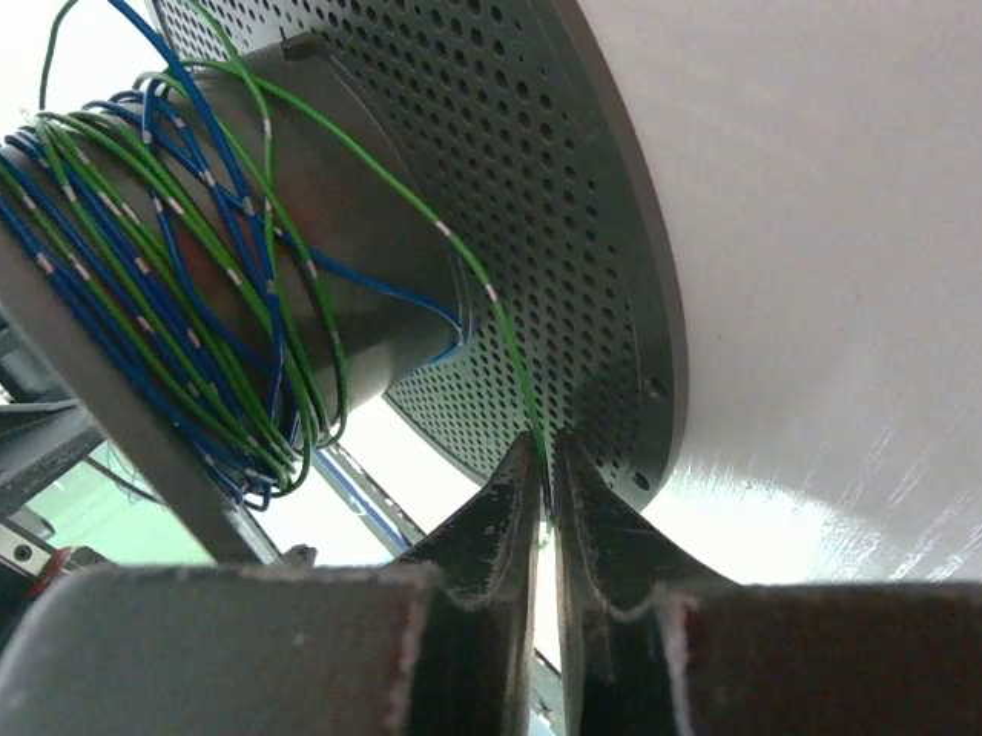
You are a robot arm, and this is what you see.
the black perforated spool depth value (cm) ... 10.5
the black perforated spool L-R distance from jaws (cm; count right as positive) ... -1.0
